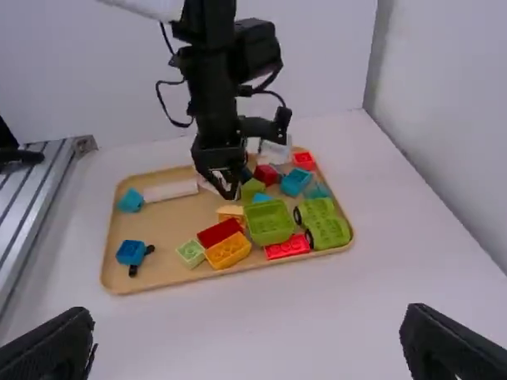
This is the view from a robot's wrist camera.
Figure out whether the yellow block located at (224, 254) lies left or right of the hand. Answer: left
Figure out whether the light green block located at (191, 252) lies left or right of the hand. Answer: left
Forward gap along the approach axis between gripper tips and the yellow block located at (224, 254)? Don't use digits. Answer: thirty-two centimetres
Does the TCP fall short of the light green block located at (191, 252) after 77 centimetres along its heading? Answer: no
